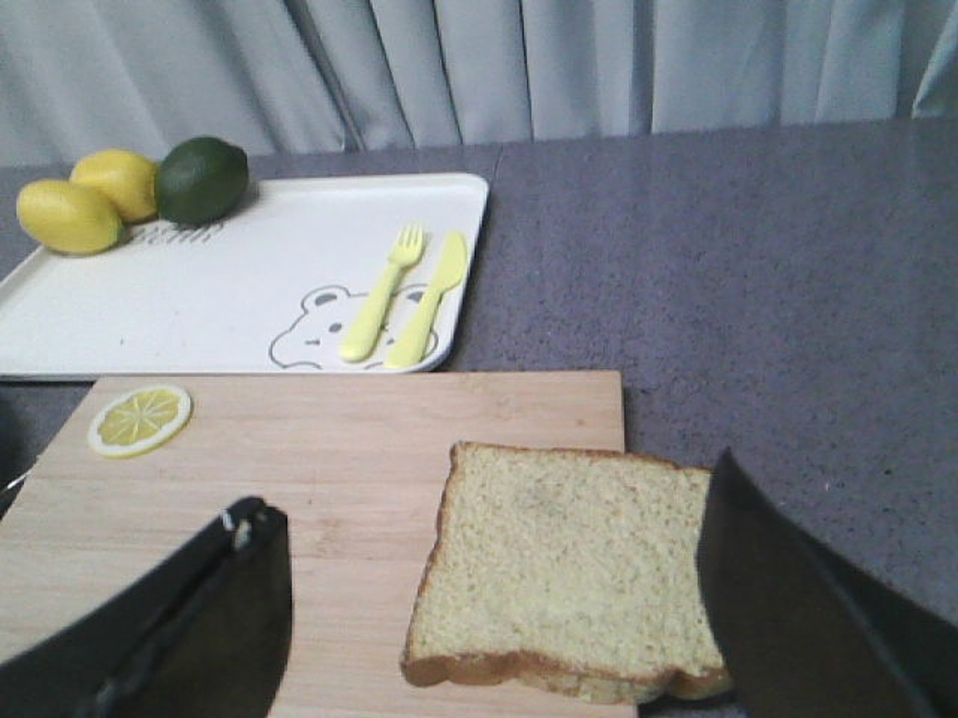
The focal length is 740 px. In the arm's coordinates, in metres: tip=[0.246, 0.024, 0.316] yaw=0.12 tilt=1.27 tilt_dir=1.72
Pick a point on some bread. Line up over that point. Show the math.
Bread: at (560, 582)
Where the gripper would land: below the image
Gap right in the image ≈ 0.008 m
Gap up in the image ≈ 0.111 m
Image right, in the arm's axes = (cos(yaw), sin(yaw)) = (cos(0.12), sin(0.12)) = (0.993, 0.120)
Image up, in the arm's axes = (-sin(yaw), cos(yaw)) = (-0.120, 0.993)
Move = gap right × image right + gap up × image up = 0.008 × (0.993, 0.120) + 0.111 × (-0.120, 0.993) = (-0.005, 0.111) m
Goal = tip + move = (0.246, 0.024) + (-0.005, 0.111) = (0.241, 0.135) m
Distance to move = √((-0.005)² + 0.111²) = 0.111 m
Lined up to begin with (within 0.02 m)? 0.111 ≥ 0.02, so no
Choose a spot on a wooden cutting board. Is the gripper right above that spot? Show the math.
Wooden cutting board: at (348, 452)
Where the gripper would land: below the image
Gap right in the image ≈ -0.099 m
Gap up in the image ≈ 0.209 m
Image right, in the arm's axes = (cos(yaw), sin(yaw)) = (cos(0.12), sin(0.12)) = (0.993, 0.120)
Image up, in the arm's axes = (-sin(yaw), cos(yaw)) = (-0.120, 0.993)
Move = gap right × image right + gap up × image up = -0.099 × (0.993, 0.120) + 0.209 × (-0.120, 0.993) = (-0.123, 0.196) m
Goal = tip + move = (0.246, 0.024) + (-0.123, 0.196) = (0.123, 0.220) m
Distance to move = √((-0.123)² + 0.196²) = 0.231 m
Lined up (within 0.02 m)? 0.231 ≥ 0.02, so no
